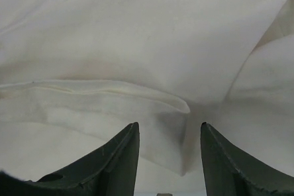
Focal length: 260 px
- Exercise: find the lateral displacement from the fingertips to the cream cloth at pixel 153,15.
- left: 1 cm
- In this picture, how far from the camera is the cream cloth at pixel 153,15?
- around 17 cm
